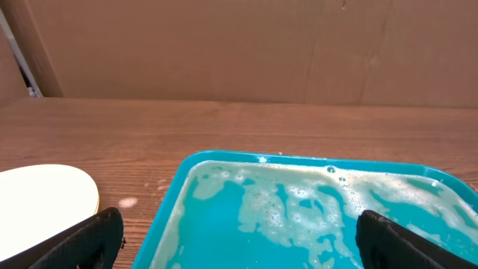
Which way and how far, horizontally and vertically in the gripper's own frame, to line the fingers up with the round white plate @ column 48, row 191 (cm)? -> left by 25.5; down by 13.6
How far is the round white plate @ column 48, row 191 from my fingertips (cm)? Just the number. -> 34.2
